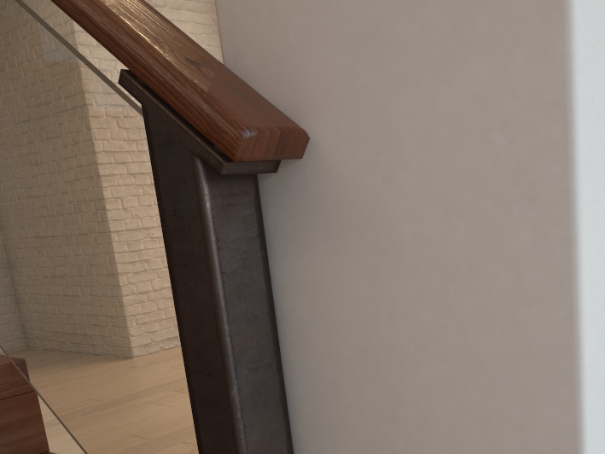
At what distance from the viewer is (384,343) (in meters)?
0.84

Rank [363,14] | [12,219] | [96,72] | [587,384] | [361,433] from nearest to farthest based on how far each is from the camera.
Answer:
[587,384]
[363,14]
[361,433]
[96,72]
[12,219]

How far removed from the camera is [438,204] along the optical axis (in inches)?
30.6

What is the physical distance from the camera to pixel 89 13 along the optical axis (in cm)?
97

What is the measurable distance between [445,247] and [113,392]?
62cm

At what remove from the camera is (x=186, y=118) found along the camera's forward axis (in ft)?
2.85

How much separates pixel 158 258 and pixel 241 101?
259 mm

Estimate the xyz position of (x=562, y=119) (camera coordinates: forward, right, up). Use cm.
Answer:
(68, 23, 9)

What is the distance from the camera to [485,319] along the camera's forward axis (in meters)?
0.75

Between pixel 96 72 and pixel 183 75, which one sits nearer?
pixel 183 75

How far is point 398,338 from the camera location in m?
0.83

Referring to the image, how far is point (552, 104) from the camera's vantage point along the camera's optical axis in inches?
27.0

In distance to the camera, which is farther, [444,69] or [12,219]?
[12,219]

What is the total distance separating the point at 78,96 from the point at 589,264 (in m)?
0.73

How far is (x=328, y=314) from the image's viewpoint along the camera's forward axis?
897mm

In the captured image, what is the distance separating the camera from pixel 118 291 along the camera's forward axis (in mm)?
1095

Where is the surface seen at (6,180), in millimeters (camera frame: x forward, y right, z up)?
(1268, -471, 68)

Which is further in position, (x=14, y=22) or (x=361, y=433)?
(x=14, y=22)

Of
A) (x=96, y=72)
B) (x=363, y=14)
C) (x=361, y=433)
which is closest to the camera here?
(x=363, y=14)

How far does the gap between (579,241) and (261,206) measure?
413 millimetres

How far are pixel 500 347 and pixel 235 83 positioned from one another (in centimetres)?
43

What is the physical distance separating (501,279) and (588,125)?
0.16 metres

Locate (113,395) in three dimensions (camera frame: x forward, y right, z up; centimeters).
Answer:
(114, -29, -26)
